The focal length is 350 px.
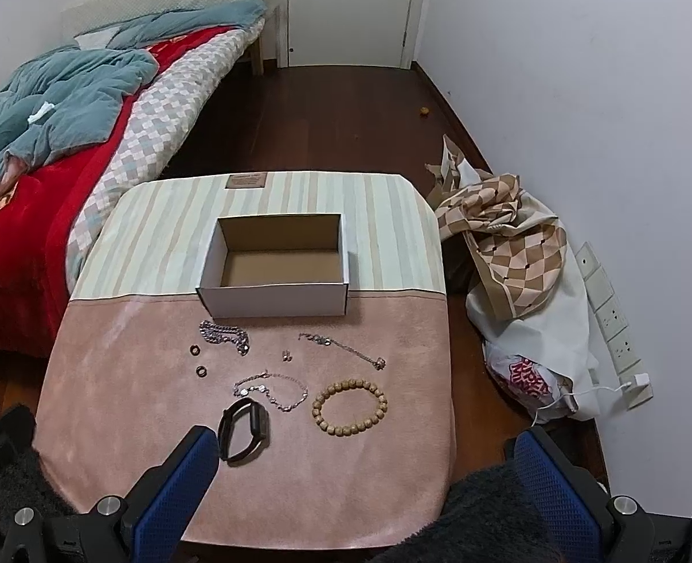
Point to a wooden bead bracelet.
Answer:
[350,406]

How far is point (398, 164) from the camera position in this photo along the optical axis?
146.8 cm

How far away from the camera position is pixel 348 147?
5.007 feet

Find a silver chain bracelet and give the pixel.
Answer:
[272, 389]

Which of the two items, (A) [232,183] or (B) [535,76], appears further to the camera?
(B) [535,76]

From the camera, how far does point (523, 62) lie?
984 millimetres

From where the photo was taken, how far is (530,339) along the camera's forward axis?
2.524 ft

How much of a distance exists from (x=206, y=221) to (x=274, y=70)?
2161 mm

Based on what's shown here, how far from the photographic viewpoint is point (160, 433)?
1.173ft

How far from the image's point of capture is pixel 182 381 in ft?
1.313

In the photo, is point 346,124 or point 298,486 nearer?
point 298,486

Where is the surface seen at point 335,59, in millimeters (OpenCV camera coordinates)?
(-98, -1620, 2202)

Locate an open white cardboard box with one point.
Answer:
(278, 277)

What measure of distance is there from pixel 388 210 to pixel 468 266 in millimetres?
444

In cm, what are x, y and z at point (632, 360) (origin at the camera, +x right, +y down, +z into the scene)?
(67.5, 16.2, 61.8)

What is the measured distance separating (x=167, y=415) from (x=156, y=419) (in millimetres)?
17

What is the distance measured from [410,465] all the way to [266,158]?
4.590ft

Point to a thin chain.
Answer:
[344, 347]

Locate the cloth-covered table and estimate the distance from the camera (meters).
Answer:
(140,398), 0.382 meters

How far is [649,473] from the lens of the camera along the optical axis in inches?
19.18

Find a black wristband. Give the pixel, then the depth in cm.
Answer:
(243, 429), 37.0 cm

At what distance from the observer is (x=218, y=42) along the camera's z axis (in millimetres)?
1241

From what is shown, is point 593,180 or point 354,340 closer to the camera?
point 354,340
